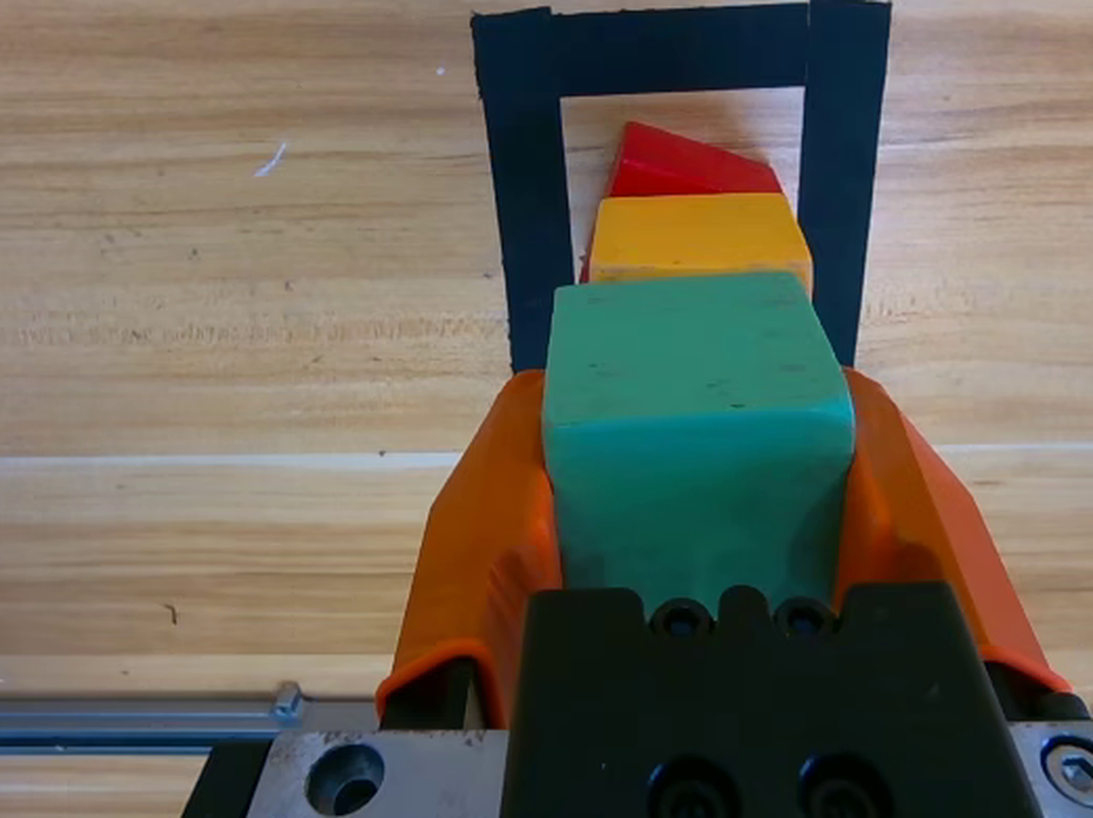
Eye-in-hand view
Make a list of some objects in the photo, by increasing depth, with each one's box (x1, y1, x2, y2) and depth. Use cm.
yellow block: [590, 193, 812, 294], 15.6 cm
red block: [606, 122, 780, 197], 19.1 cm
black tape: [472, 0, 890, 371], 20.7 cm

